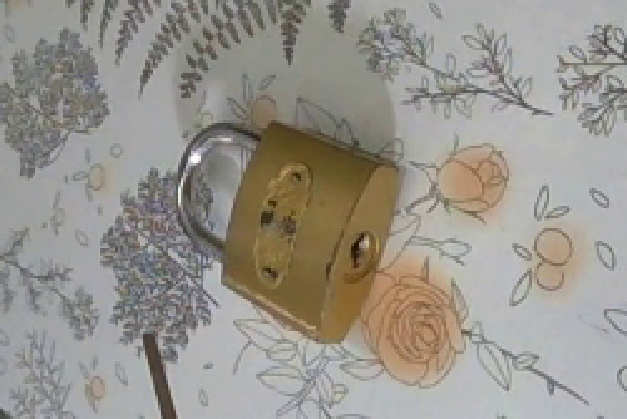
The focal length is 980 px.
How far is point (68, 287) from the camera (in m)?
0.350
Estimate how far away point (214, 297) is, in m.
0.293
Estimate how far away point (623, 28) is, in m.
0.207
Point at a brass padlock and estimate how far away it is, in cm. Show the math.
Pixel: (314, 201)
Edges: (249, 297), (307, 134)
Apparent size = √((307 - 249)² + (297 - 134)²) = 173 px
True size ≈ 4.6 cm
Distance from the camera = focal length × true size / apparent size = 980 × 4.6 / 173 = 26.1 cm
